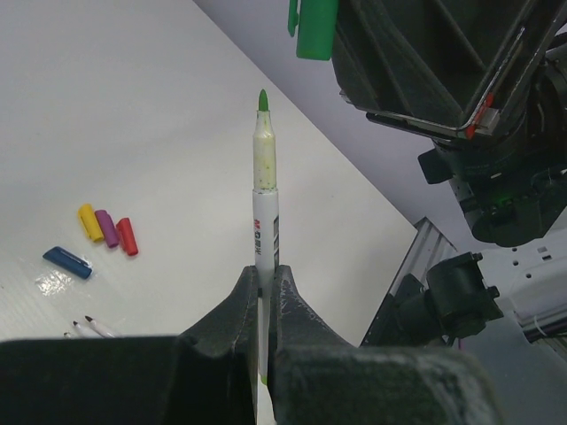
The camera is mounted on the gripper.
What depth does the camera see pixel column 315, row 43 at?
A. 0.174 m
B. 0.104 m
B. 0.104 m
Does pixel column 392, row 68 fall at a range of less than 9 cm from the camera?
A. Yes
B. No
B. No
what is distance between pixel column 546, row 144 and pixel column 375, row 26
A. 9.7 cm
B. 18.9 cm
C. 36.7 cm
B. 18.9 cm
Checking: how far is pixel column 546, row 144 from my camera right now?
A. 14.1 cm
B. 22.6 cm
B. 22.6 cm
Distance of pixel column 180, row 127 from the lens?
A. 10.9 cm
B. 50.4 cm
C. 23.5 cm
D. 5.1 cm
B. 50.4 cm
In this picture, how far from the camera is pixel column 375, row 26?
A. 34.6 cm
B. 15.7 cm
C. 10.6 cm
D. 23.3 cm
C. 10.6 cm
